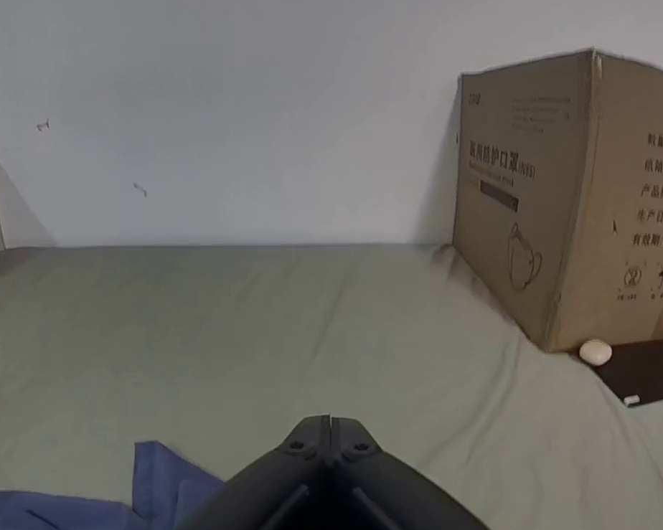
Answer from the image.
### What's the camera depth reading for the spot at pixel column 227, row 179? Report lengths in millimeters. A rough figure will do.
Maybe 1101 mm.

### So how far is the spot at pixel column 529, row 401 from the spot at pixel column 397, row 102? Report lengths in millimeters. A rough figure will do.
833 mm

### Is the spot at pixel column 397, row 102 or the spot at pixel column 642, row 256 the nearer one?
The spot at pixel column 642, row 256 is the nearer one.

